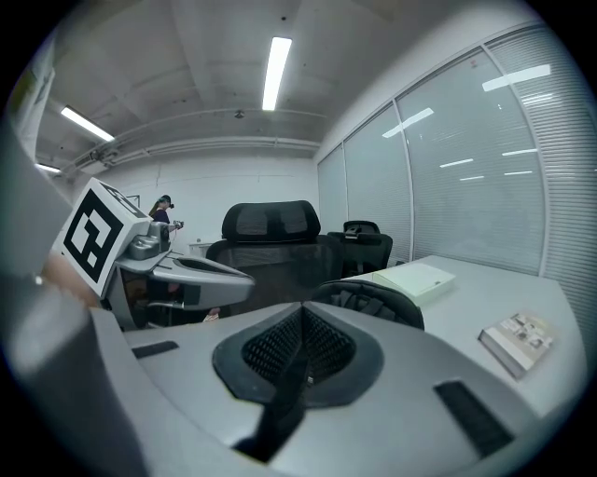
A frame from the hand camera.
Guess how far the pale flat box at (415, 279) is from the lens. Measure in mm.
Around 462 millimeters
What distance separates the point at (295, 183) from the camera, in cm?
Around 308.8 centimeters
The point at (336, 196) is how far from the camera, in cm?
Around 240.7 centimeters
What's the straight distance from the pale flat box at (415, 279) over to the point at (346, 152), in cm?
Around 214.3 centimeters
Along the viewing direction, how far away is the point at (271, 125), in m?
Around 2.667 meters
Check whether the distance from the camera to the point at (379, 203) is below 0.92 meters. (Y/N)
N
